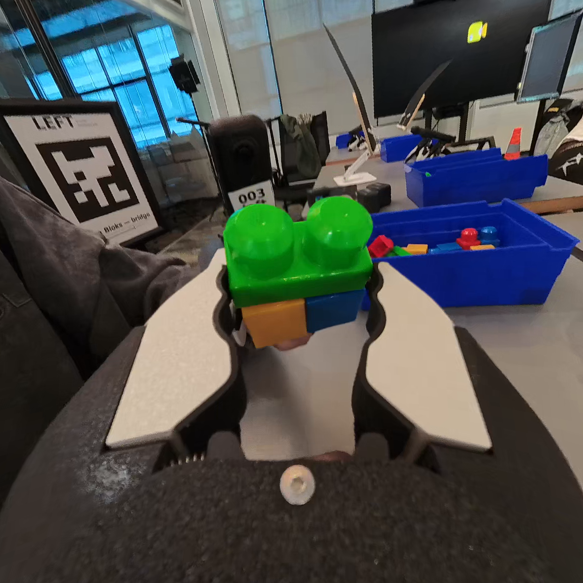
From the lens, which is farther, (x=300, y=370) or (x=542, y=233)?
(x=542, y=233)

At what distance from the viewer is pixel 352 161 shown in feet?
5.855

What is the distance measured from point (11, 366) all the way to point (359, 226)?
16.28 inches

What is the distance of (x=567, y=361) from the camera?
32.0cm

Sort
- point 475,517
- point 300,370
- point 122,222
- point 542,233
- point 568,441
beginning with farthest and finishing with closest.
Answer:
1. point 122,222
2. point 542,233
3. point 300,370
4. point 568,441
5. point 475,517

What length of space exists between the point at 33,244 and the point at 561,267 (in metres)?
0.685

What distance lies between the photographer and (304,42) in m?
4.130

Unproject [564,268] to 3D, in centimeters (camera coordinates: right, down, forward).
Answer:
(47.0, -4.0, 47.3)

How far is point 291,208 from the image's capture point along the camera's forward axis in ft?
10.975

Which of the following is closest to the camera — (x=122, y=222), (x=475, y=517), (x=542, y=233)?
(x=475, y=517)

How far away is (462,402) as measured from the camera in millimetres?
66

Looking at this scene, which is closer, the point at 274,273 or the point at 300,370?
the point at 274,273

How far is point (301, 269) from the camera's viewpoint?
0.124 m

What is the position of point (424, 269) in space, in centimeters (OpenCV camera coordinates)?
(19.3, -3.1, 40.5)

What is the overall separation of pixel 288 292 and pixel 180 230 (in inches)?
163.14

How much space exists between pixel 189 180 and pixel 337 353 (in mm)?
5065

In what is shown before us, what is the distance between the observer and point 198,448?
0.225 feet

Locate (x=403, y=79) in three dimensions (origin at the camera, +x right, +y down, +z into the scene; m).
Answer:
(1.281, -2.410, 3.171)

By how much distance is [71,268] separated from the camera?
15.77 inches

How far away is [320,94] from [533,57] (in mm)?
3669

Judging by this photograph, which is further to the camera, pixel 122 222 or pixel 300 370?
pixel 122 222

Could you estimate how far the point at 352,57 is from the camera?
4.087 m

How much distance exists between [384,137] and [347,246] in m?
5.112
